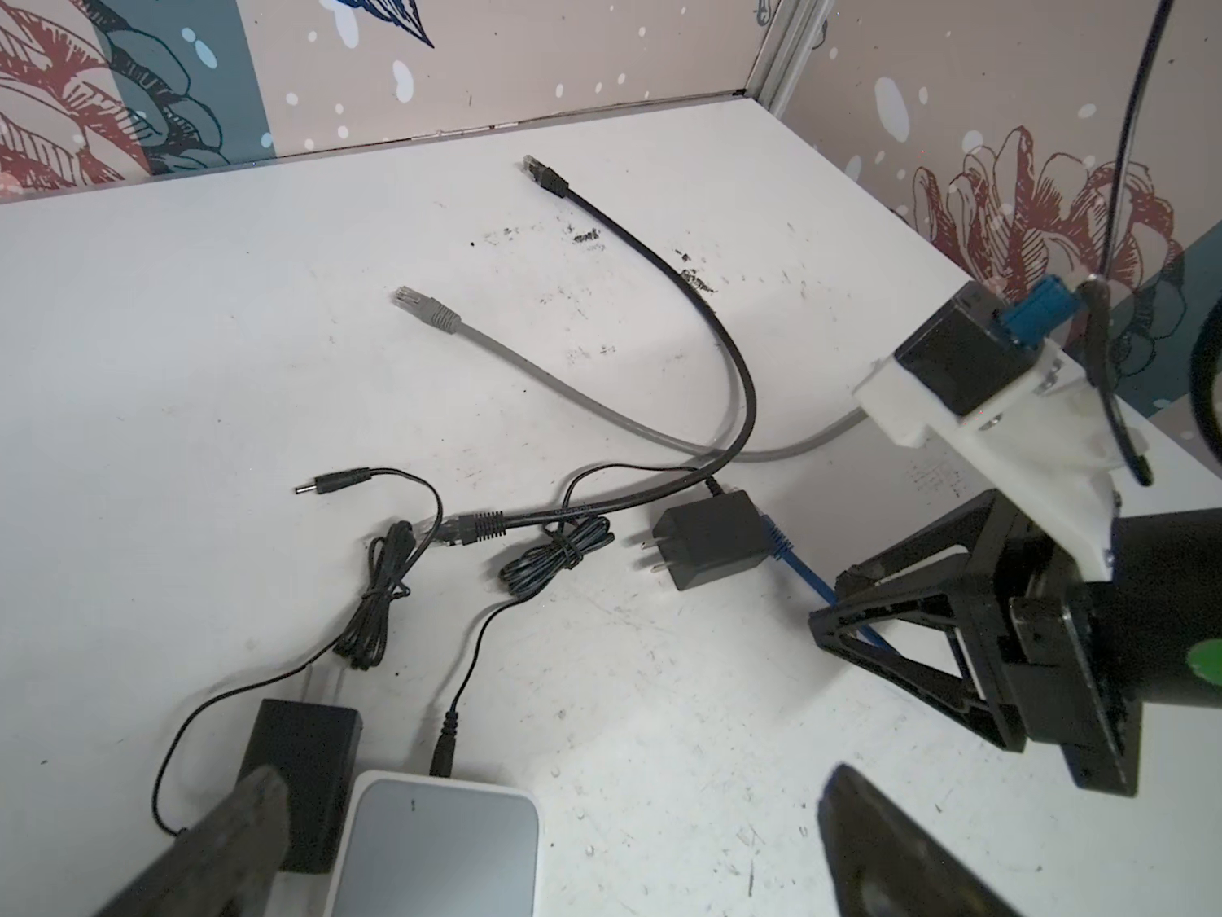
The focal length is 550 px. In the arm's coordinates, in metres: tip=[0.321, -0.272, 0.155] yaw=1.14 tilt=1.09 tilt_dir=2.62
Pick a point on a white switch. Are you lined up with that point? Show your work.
White switch: at (440, 880)
Where the gripper would land if it went straight down: (479, 847)
Gap right in the image: about -0.013 m
Gap up in the image: about -0.009 m
Image right, in the arm's axes = (cos(yaw), sin(yaw)) = (cos(1.14), sin(1.14)) = (0.418, 0.909)
Image up, in the arm's axes = (-sin(yaw), cos(yaw)) = (-0.909, 0.418)
Move = gap right * image right + gap up * image up = -0.013 * (0.418, 0.909) + (-0.009) * (-0.909, 0.418) = (0.003, -0.016) m
Goal = tip + move = (0.321, -0.272) + (0.003, -0.016) = (0.324, -0.288) m
Length of the move = sqrt(0.003^2 + (-0.016)^2) = 0.016 m
Lined up (within 0.02 m)? 0.016 < 0.02, so yes
